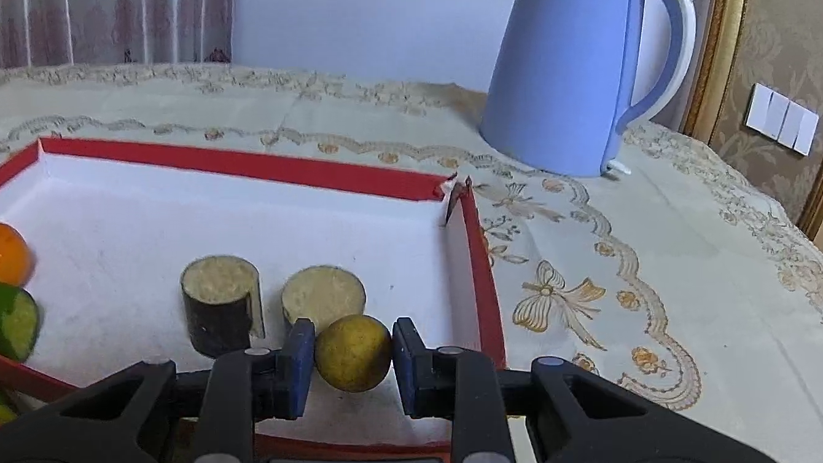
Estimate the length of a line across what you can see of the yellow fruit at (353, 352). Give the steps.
Actual size: about 2.5 cm
Edges: (353, 315), (353, 393)
Size in pixels = 393 - 315 = 78 px
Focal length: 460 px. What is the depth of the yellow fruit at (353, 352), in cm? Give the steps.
Depth = focal length * actual size / size in pixels = 460 * 2.5 / 78 = 14.7 cm
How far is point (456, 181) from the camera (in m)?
0.288
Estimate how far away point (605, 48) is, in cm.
35.8
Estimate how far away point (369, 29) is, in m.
1.106
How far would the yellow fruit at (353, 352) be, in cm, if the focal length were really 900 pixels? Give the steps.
Depth = focal length * actual size / size in pixels = 900 * 2.5 / 78 = 28.8 cm
